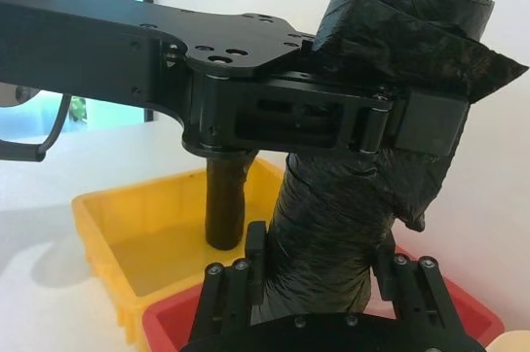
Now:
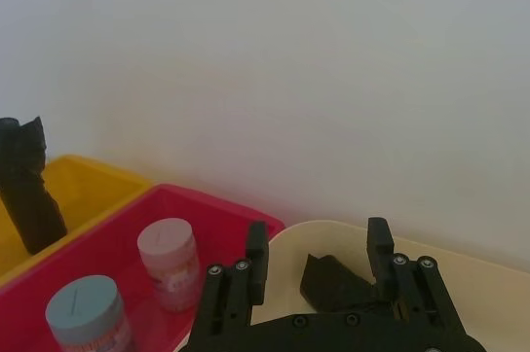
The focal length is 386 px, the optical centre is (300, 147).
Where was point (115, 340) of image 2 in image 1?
out of view
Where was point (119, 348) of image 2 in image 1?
out of view
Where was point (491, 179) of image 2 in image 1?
out of view
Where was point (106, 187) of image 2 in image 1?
hidden
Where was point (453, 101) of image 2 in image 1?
out of view
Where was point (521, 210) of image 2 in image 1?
out of view
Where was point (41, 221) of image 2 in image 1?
[231, 218]
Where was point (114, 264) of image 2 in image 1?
hidden
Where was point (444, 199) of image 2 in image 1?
out of view
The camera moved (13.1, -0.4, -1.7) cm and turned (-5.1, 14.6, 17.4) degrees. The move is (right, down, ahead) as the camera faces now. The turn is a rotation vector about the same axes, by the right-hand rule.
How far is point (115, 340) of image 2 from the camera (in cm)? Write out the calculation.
In image 1: out of view, so can't triangulate
Estimated depth ≈ 29.7 cm
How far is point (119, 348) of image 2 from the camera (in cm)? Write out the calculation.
In image 1: out of view, so can't triangulate
Estimated depth ≈ 30.3 cm
